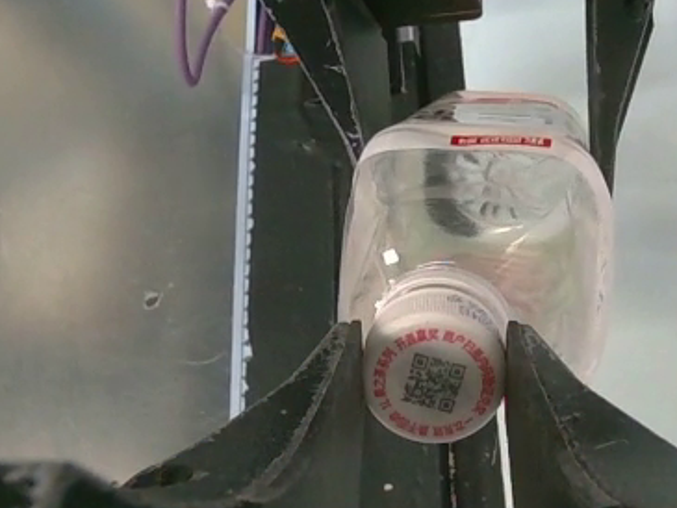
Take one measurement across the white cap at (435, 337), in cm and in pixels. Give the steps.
True size: about 3.7 cm
Endpoints: (430, 442), (439, 266)
Size in the image = sqrt((439 - 430)^2 + (442 - 266)^2) = 176 px
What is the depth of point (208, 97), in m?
0.533
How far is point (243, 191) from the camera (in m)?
0.494
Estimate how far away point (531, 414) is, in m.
0.095
